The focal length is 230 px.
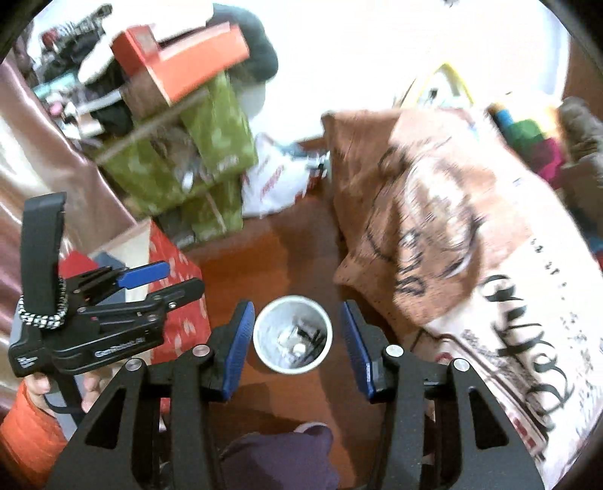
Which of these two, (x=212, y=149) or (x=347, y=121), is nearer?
(x=347, y=121)

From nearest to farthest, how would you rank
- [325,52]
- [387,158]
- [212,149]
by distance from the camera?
[387,158]
[212,149]
[325,52]

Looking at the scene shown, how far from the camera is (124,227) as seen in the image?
0.60 meters

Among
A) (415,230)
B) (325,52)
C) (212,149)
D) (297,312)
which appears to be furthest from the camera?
(325,52)

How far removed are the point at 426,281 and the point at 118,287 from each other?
37.5 cm

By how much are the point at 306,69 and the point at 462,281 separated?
988 mm

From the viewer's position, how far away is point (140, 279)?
0.19m

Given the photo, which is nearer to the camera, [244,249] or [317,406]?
[317,406]

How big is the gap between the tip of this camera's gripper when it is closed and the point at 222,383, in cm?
7.0

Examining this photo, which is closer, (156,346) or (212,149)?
(156,346)

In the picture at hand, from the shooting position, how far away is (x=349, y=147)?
1.399 ft

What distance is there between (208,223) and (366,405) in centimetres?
82.5

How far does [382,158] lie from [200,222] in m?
0.71

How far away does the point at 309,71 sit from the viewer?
2.593 ft

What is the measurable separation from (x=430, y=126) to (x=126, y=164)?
69.1 centimetres

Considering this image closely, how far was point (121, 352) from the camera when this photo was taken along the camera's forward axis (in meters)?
0.10

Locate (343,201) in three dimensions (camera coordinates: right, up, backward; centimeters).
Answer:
(10.8, 10.4, -49.2)

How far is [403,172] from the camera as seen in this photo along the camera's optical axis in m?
0.29

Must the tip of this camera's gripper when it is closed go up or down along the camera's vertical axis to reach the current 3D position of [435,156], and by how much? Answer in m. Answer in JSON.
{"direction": "up", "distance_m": 0.176}

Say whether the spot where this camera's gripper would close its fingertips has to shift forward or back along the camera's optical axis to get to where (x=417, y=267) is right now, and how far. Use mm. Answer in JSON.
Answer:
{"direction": "forward", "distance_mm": 170}

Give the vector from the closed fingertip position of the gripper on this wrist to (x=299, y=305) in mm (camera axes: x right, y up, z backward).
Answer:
(13, -105, -447)

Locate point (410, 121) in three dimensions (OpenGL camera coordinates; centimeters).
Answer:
(19.8, 21.7, -31.7)

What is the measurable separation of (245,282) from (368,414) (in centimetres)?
59.9

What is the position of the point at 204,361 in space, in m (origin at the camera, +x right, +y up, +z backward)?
(-0.032, -0.039, -0.070)

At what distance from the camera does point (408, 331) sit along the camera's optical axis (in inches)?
12.02

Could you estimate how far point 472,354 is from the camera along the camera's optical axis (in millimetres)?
211

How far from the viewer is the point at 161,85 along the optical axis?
28.1 centimetres
